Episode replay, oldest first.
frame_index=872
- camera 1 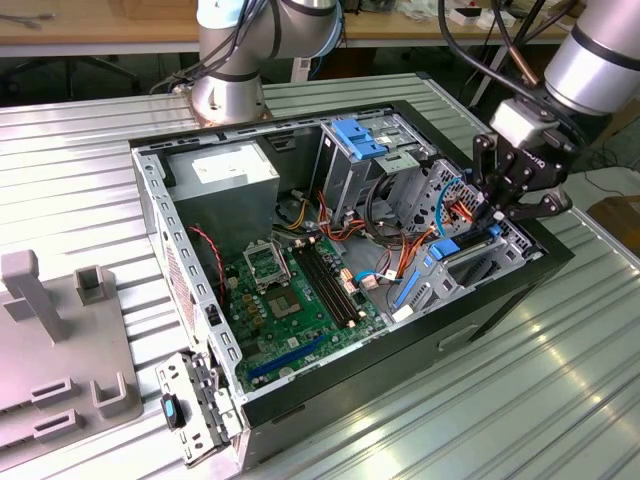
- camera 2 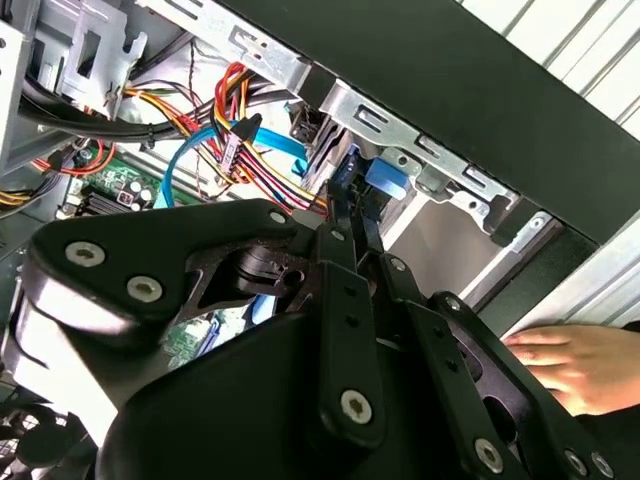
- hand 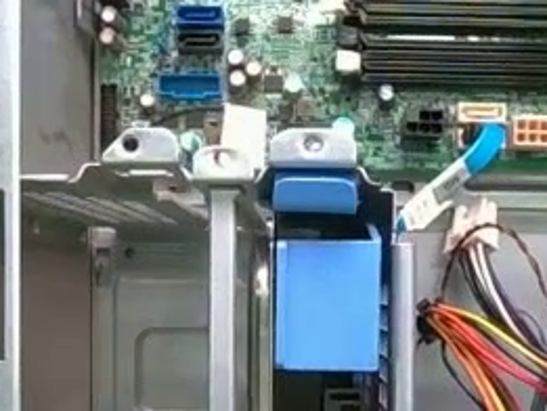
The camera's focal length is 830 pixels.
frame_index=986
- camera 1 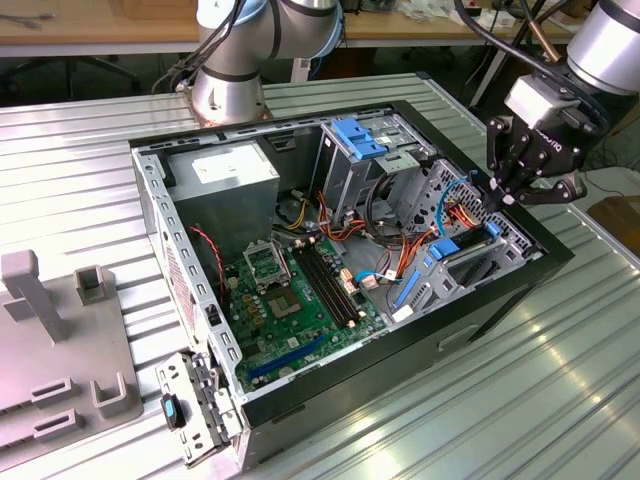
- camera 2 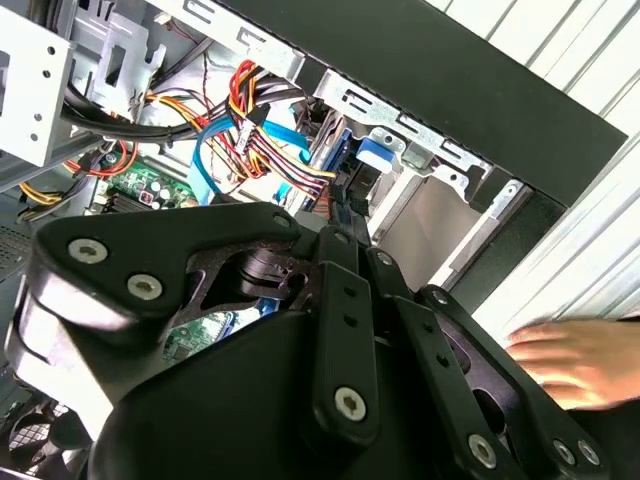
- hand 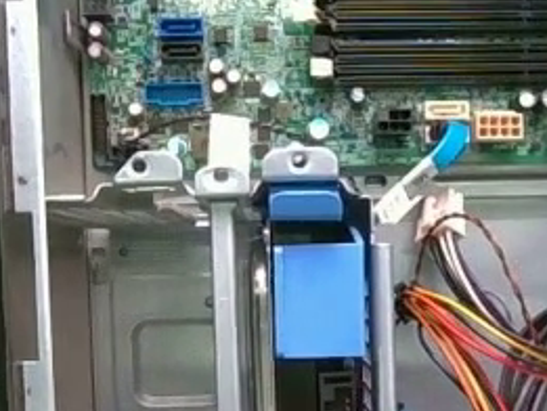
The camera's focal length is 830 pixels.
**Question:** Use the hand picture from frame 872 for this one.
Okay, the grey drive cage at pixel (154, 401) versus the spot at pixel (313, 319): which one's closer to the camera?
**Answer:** the spot at pixel (313, 319)

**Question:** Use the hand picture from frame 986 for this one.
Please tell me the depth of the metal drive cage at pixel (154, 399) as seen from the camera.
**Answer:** 0.350 meters

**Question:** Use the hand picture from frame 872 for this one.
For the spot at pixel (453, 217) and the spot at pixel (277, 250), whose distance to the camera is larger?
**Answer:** the spot at pixel (453, 217)

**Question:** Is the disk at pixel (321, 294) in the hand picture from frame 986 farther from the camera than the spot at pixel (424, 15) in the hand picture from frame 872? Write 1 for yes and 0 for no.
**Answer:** 0

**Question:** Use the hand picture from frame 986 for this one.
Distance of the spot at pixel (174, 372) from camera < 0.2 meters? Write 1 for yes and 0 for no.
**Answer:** 0

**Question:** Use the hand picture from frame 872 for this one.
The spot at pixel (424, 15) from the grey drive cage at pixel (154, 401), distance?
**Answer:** 0.181 meters

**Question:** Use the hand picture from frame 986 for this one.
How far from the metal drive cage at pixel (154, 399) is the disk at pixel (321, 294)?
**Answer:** 0.178 meters

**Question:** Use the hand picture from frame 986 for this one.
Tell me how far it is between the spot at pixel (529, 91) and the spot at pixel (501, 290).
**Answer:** 0.083 meters

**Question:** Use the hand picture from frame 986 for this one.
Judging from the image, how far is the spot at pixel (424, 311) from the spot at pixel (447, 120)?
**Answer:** 0.083 meters

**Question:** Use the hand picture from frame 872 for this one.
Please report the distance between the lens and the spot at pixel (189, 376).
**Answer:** 0.327 meters

